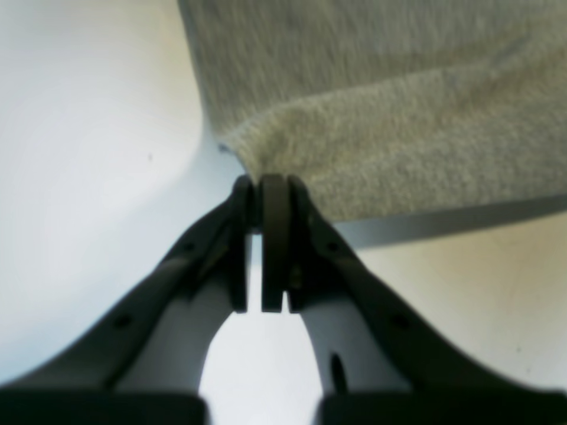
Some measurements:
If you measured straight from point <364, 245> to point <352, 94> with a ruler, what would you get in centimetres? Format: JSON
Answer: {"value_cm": 8.0}
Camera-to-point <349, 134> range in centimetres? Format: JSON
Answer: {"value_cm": 15.8}
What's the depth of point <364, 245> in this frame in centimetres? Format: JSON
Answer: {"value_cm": 18.0}
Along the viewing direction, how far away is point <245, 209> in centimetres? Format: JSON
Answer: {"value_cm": 9.7}
